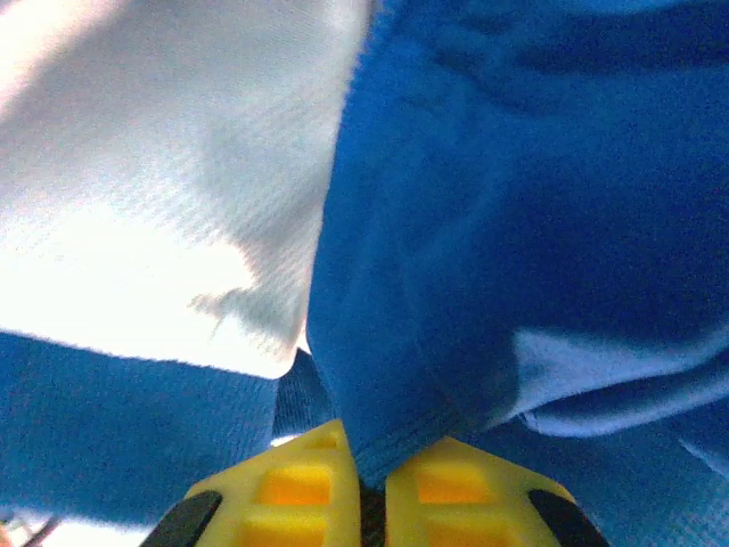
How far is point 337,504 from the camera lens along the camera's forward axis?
6.1 cm

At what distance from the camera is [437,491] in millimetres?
73

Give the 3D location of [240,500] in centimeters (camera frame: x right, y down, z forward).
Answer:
(-1.8, 3.1, 6.2)

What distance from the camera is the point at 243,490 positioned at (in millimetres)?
65

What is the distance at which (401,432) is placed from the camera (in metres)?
0.073

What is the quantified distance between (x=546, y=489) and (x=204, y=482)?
51 millimetres

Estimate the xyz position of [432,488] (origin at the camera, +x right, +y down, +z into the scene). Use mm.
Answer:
(11, 34, 72)

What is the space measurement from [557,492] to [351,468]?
31mm

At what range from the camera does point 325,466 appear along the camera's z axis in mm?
72

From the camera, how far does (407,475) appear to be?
6.8 cm

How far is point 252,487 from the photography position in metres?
0.066

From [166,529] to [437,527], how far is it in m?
0.035

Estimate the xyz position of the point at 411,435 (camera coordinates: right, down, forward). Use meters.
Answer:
(0.007, 0.026, 0.073)

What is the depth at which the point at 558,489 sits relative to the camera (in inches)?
2.52

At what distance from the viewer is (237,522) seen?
5.8cm
